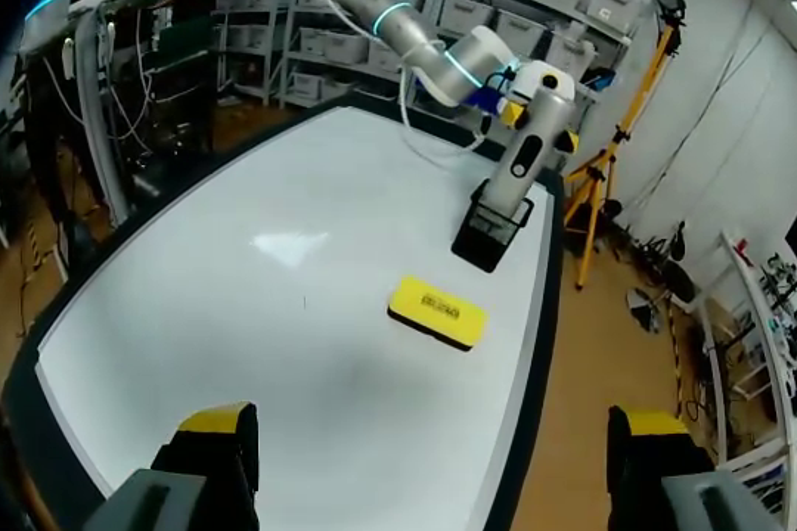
what is distance of the yellow eraser near (419, 306) to the camera
Tell me briefly.
345 mm, roughly.
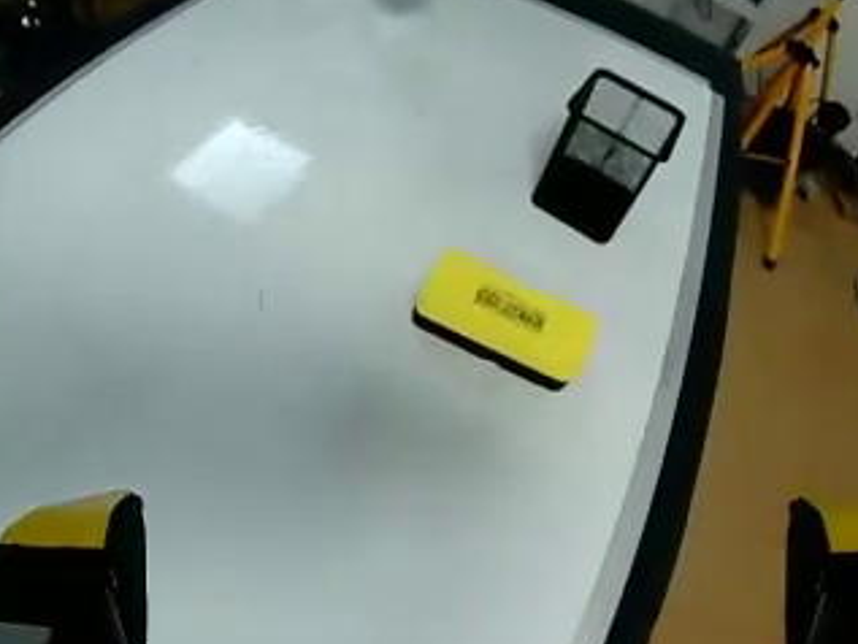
what is distance of the yellow eraser near (472, 307) to the camera
Tell me briefly.
345 mm, roughly.
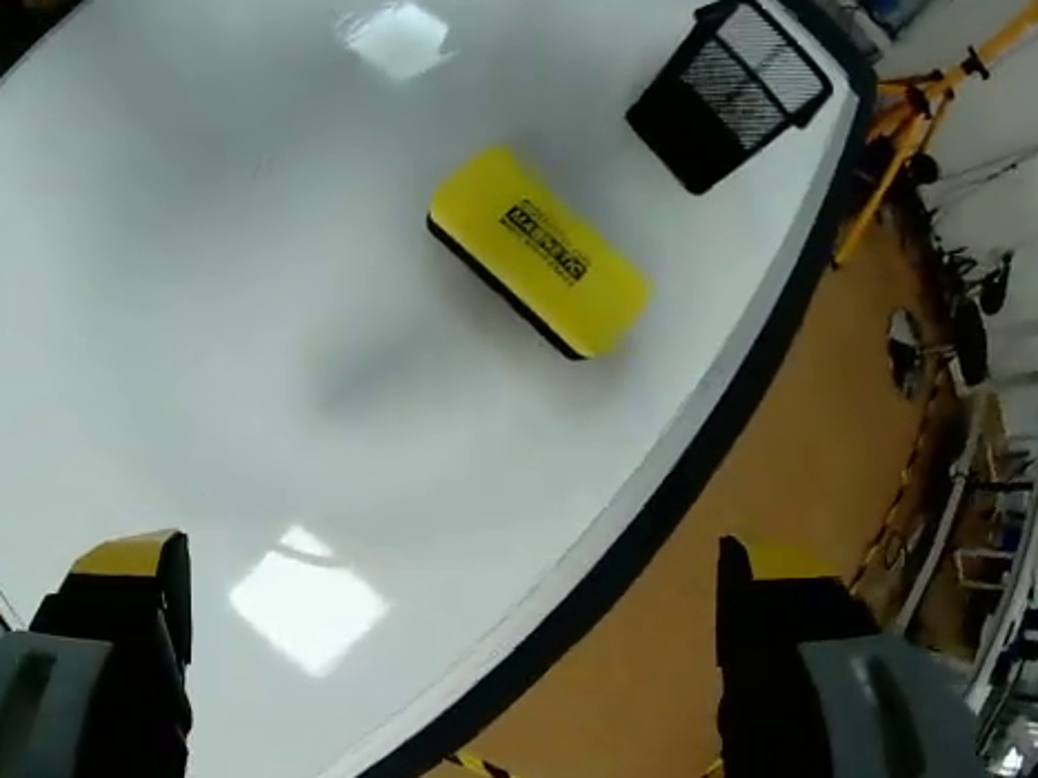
what is distance of the basket to the camera
Tell me briefly.
175 mm, roughly.
